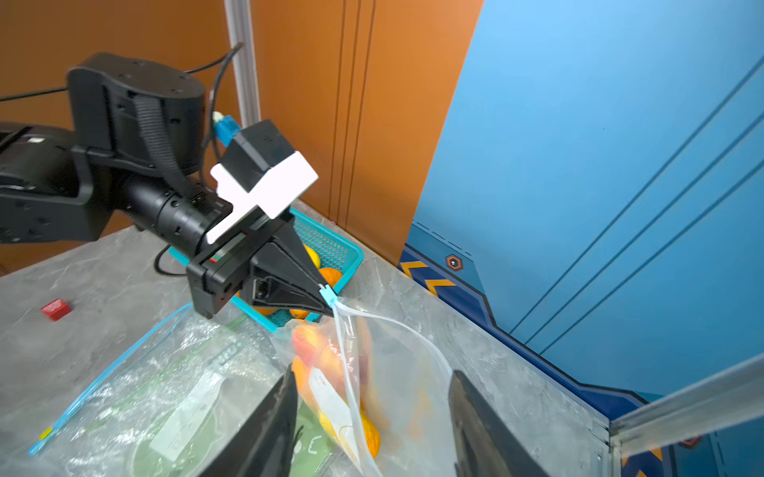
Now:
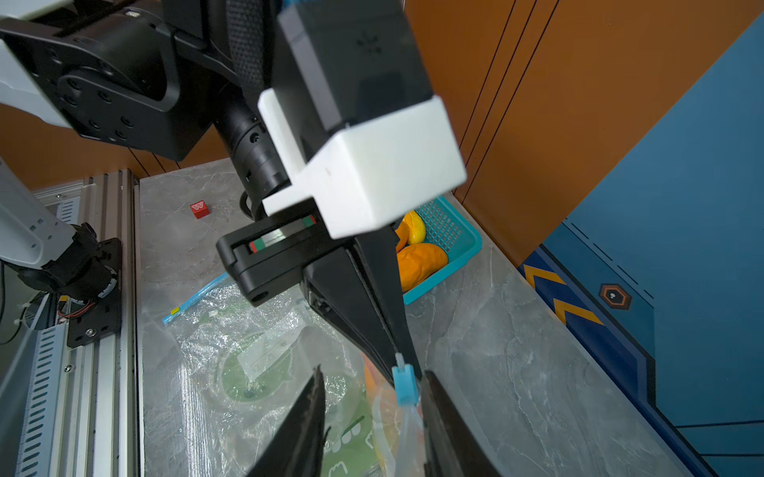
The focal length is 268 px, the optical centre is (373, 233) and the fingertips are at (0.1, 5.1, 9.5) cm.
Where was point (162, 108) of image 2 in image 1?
[80, 202]
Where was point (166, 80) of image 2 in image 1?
[79, 182]
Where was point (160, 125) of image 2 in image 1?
[78, 215]
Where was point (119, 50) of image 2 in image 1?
[28, 167]
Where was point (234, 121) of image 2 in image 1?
[148, 199]
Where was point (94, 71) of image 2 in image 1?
[13, 188]
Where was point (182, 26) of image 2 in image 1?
[93, 144]
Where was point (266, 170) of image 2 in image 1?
[191, 224]
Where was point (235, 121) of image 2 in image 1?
[148, 199]
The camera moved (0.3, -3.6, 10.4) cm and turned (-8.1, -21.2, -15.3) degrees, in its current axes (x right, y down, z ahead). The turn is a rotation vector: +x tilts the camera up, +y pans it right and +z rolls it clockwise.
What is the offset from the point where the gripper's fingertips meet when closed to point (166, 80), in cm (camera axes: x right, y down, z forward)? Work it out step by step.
In image 1: (79, 182)
Lens distortion: small
With the camera's turn undone = (79, 182) rotated by (8.1, 21.2, 15.3) degrees = (252, 110)
Disparity in x = 252 − 166 = 86 px
Pixels from centre = 252 − 373 = -121 px
Depth = (focal length × move right − pixels from centre × move ahead) / disparity = (268 × 0.3 − (-121) × 10.4) / 86 = (80.4 − (-1258.4)) / 86 = 1338.8 / 86 = 15.6 cm
Right of the camera ≈ -12.1 cm
Down from the camera ≈ -8.3 cm
From the fingertips = (right, down, depth) − fingertips = (-12.1, -8.3, 15.6) − (0.1, 5.1, 9.5) = (-12.2, -13.4, 6.1) cm
Between the fingers? no
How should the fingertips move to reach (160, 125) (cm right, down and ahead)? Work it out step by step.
In image 1: (78, 215)
Lens distortion: small
With the camera's turn undone = (78, 215) rotated by (8.1, 21.2, 15.3) degrees = (248, 136)
Disparity in x = 248 − 160 = 88 px
Pixels from centre = 248 − 373 = -125 px
Depth = (focal length × move right − pixels from centre × move ahead) / disparity = (268 × 0.3 − (-125) × 10.4) / 88 = (80.4 − (-1300)) / 88 = 1380.4 / 88 = 15.7 cm
Right of the camera ≈ -12.5 cm
Down from the camera ≈ -5.9 cm
From the fingertips = (right, down, depth) − fingertips = (-12.5, -5.9, 15.7) − (0.1, 5.1, 9.5) = (-12.6, -11.0, 6.2) cm
Between the fingers? no
